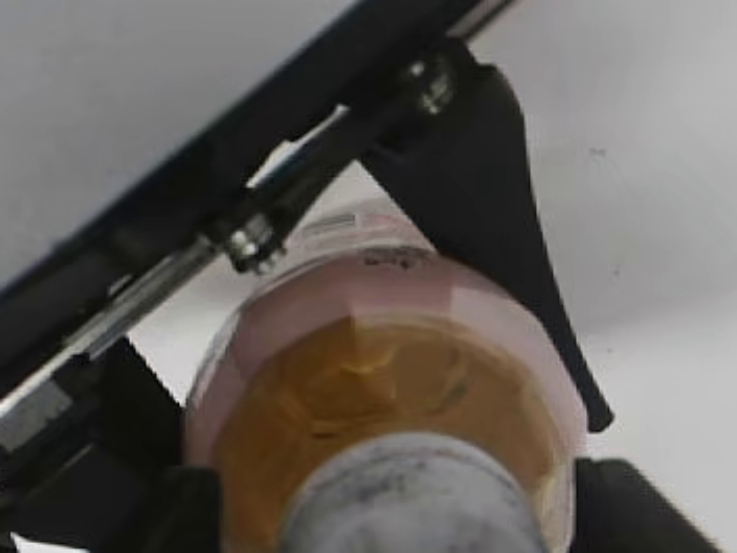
measured depth of point (355, 499): 0.099 meters.
point (571, 46) or point (203, 215) farther away: Point (571, 46).
point (230, 182) depth estimate: 0.137 meters.
